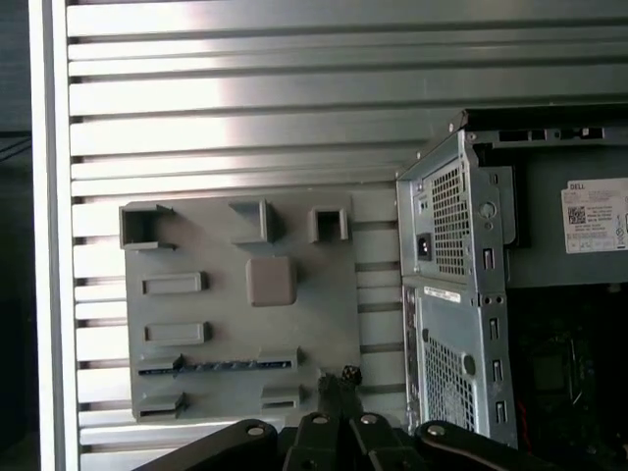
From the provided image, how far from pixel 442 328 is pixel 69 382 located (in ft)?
1.13

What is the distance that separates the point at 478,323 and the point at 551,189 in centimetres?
9.2

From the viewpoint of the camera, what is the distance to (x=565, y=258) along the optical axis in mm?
225

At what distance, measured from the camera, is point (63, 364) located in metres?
0.37

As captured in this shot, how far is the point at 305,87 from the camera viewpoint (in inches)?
15.09

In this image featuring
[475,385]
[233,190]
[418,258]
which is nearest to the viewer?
[475,385]

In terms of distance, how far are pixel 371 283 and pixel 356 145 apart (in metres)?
0.14

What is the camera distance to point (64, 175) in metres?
0.38

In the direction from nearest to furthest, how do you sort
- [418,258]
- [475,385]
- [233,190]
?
1. [475,385]
2. [418,258]
3. [233,190]

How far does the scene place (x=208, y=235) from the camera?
0.37 metres

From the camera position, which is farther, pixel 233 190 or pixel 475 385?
pixel 233 190

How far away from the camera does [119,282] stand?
37.3 cm

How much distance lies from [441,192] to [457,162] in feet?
0.13

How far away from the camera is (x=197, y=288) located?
35.6cm

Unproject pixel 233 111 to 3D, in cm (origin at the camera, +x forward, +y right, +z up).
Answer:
(38.1, -7.8, 12.7)

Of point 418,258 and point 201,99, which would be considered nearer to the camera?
point 418,258

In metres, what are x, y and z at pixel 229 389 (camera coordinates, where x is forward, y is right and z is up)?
(0.364, -0.078, -0.139)

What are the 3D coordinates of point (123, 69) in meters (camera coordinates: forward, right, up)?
(0.381, -0.187, 0.170)

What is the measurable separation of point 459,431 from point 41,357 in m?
0.40

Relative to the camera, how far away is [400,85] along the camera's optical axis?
0.39 metres

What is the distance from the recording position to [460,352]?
236 millimetres

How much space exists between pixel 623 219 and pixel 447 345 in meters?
0.13

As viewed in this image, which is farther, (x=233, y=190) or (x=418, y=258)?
(x=233, y=190)
